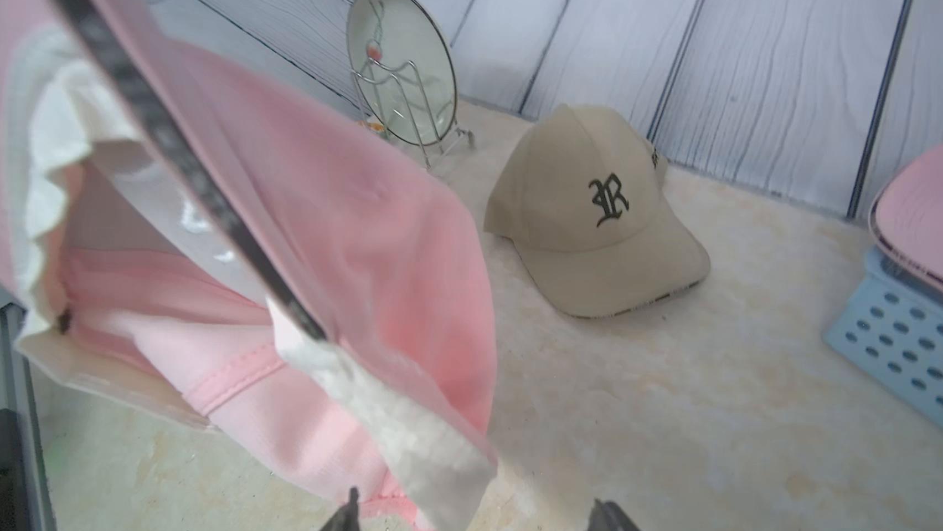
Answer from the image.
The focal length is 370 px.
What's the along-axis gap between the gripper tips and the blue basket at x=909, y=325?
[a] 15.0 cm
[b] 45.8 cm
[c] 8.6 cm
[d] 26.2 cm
[a] 15.0 cm
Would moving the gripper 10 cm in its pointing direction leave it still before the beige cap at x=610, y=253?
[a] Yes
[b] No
[a] Yes
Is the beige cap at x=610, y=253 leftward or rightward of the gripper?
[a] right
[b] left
[a] right
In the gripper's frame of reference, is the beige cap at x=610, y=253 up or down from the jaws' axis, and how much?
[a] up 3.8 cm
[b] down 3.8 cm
[b] down 3.8 cm
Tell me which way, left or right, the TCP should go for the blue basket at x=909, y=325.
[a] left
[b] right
[b] right
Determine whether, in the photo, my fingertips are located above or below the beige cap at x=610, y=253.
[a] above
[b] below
[b] below
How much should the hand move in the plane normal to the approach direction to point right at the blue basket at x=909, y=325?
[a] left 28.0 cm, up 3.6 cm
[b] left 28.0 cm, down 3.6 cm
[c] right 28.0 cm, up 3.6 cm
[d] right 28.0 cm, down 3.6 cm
[d] right 28.0 cm, down 3.6 cm
